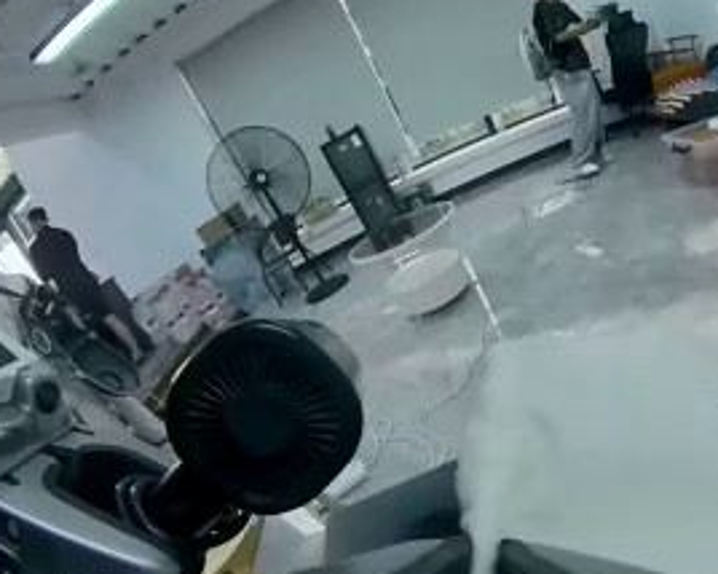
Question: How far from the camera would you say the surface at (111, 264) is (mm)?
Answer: approx. 4741 mm

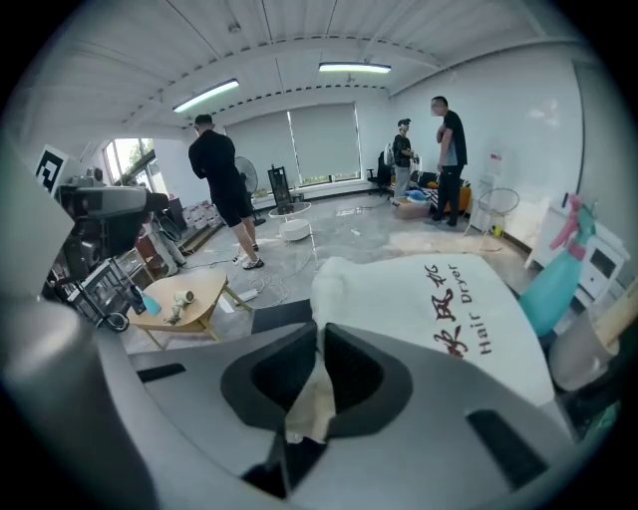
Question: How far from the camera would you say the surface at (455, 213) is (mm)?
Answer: approx. 1701 mm

